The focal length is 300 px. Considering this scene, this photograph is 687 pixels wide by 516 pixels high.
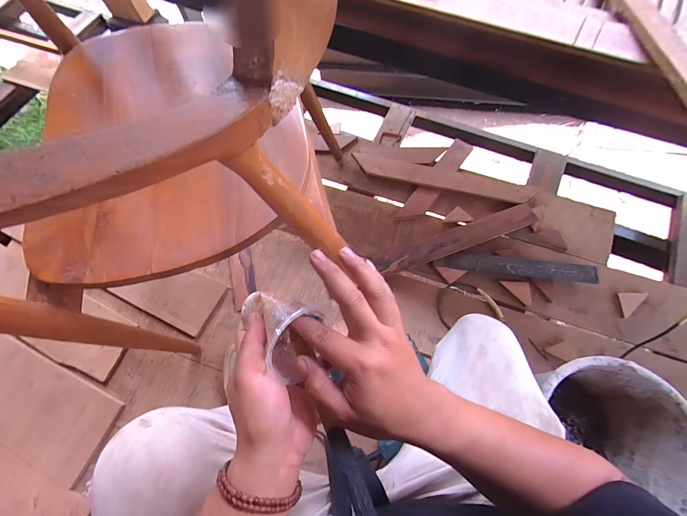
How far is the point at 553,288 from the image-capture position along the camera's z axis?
2.581 feet

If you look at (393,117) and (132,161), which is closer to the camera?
(132,161)

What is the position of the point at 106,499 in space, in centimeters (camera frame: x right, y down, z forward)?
(-20.9, 21.2, 26.3)

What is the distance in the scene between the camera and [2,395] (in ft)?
2.44

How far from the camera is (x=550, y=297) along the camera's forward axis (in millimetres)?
786

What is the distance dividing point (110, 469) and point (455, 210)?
2.848 ft

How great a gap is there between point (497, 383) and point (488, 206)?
54.3 cm

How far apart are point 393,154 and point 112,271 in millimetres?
808

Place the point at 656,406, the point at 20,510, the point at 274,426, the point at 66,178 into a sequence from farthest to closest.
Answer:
the point at 20,510
the point at 656,406
the point at 274,426
the point at 66,178

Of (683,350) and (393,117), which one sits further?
(393,117)

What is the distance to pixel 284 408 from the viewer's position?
0.802 feet

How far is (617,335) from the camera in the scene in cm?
72.4

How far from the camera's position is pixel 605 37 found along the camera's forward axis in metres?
0.39

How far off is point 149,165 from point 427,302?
719 mm

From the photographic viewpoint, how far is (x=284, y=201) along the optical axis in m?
0.29

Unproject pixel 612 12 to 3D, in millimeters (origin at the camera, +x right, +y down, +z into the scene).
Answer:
(387, -353, 431)

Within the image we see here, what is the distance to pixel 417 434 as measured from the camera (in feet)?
0.80

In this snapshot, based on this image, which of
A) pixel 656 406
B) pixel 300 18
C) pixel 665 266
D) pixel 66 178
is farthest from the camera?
pixel 665 266

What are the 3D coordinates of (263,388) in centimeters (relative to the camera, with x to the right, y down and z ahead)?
(-6.5, 10.5, 24.1)

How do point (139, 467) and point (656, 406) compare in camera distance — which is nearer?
point (139, 467)

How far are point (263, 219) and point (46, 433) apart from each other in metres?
0.83

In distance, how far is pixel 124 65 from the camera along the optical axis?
1.654ft

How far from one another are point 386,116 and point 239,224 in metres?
0.83
